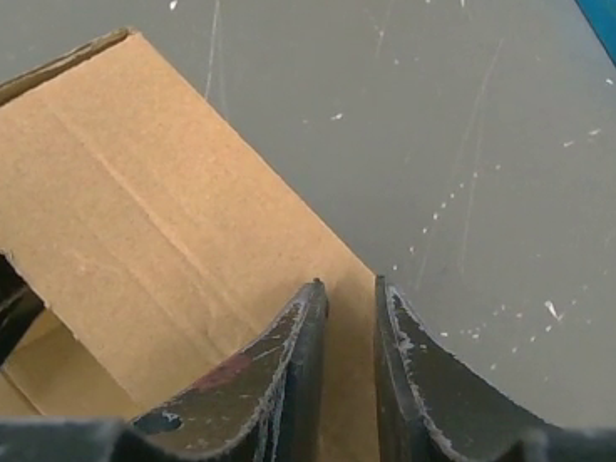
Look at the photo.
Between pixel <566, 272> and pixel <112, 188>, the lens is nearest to pixel <112, 188>.
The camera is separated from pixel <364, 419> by 15.2 cm.
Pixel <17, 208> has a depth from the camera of 14.8 cm.
